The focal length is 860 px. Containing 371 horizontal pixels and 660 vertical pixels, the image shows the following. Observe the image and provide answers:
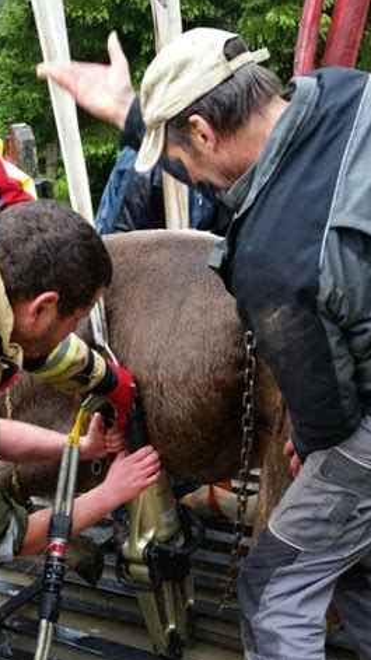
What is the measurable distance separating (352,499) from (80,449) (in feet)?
3.67

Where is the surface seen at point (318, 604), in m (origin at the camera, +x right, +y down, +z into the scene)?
(0.36, 0.75, 2.29)

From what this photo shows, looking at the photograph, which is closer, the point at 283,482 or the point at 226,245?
the point at 226,245

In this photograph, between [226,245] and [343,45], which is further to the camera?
[343,45]

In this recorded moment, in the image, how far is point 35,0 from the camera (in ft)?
10.4

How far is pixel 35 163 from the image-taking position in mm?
5109

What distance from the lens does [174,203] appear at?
4398mm

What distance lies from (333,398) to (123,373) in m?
1.05

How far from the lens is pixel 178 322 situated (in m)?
2.94

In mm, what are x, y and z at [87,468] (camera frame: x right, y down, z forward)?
(-388, 549, 3356)

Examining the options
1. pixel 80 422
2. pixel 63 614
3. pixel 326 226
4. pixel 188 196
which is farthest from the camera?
pixel 188 196

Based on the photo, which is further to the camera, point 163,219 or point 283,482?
point 163,219

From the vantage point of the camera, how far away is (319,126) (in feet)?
6.45

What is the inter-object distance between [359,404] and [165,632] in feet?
4.43

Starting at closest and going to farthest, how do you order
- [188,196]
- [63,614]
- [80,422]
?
[80,422] → [63,614] → [188,196]

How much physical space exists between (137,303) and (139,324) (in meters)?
0.08

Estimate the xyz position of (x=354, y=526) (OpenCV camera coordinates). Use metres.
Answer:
(0.44, 0.51, 2.20)

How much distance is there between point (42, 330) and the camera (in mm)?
2016

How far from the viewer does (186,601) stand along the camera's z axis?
10.2 feet

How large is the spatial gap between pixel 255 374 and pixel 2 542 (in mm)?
966

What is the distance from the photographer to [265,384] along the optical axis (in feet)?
9.25

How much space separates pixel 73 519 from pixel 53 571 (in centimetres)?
26

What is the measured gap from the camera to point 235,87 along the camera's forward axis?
2.04 meters
